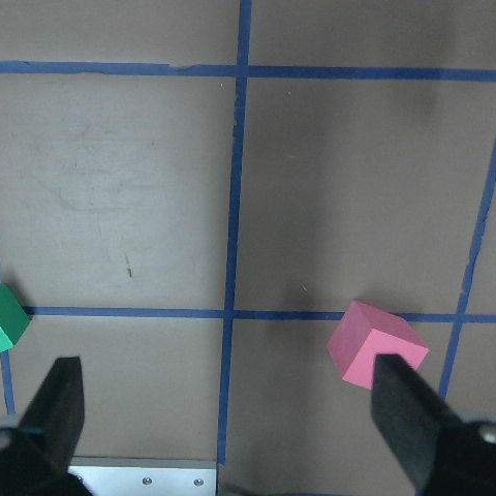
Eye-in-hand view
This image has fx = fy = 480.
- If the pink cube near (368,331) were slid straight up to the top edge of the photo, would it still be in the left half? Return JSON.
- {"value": "no"}
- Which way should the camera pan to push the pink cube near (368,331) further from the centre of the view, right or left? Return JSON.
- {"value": "left"}
